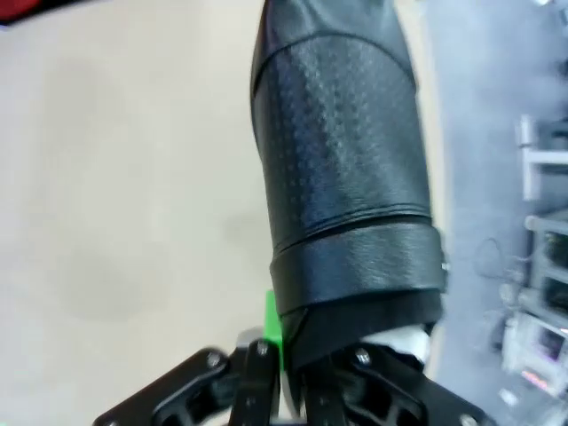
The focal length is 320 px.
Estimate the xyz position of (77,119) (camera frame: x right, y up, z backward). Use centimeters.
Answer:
(-21.8, 10.5, -27.8)

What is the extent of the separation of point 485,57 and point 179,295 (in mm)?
1893

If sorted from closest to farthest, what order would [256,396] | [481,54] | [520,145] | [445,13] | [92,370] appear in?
1. [256,396]
2. [92,370]
3. [445,13]
4. [481,54]
5. [520,145]

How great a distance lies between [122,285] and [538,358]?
2.46 meters

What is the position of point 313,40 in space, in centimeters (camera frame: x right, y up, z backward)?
(1.1, 6.5, -10.4)

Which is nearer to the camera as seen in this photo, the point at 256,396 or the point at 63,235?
the point at 256,396

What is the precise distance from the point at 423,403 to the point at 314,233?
60mm

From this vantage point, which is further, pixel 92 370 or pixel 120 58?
pixel 92 370

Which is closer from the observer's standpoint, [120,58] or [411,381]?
[411,381]

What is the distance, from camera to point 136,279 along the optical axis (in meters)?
0.32

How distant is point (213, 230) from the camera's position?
0.33 meters

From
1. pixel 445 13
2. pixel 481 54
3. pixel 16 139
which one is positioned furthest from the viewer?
pixel 481 54

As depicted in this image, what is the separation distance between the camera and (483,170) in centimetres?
145.7

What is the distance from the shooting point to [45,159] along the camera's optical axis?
0.28 metres

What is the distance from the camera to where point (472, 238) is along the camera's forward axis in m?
1.50

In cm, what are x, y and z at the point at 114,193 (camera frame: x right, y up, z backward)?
(-17.6, 2.6, -30.1)

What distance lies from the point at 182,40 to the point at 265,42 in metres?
0.23

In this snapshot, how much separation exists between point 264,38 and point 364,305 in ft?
0.35

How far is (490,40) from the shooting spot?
1381mm

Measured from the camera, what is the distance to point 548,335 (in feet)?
4.89

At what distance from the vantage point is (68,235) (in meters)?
0.30

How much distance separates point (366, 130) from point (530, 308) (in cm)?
222.8

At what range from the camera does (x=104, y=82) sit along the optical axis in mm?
278
